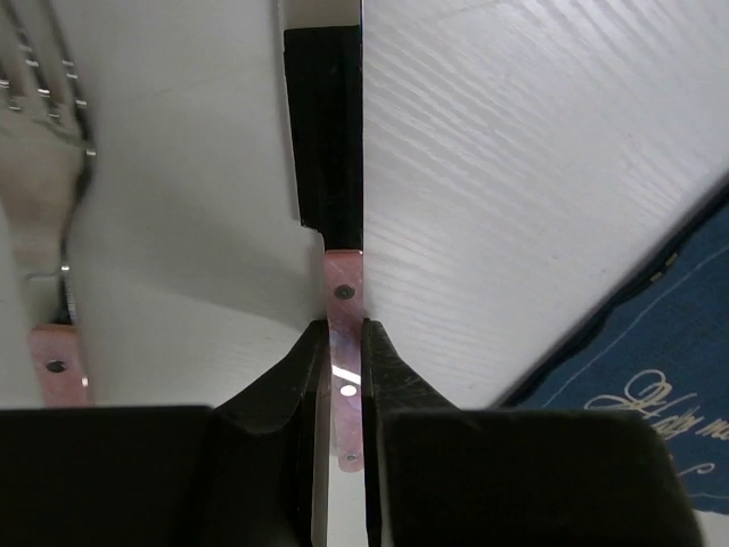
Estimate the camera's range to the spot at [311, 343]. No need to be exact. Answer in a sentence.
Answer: I'd estimate 12 cm.
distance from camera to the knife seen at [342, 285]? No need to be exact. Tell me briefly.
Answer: 13 cm from the camera.
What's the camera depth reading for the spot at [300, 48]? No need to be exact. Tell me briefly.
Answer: 9 cm.
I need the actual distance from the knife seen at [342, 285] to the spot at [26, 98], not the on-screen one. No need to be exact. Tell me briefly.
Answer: Best guess: 8 cm.
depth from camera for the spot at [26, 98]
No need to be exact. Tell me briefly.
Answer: Close to 9 cm.
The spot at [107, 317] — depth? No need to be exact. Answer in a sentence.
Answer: The spot at [107, 317] sits about 13 cm away.
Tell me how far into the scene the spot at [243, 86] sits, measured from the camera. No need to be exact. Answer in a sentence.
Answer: The camera is 10 cm from the spot at [243, 86].
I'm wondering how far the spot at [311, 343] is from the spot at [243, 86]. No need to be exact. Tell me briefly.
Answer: About 6 cm, straight-line.
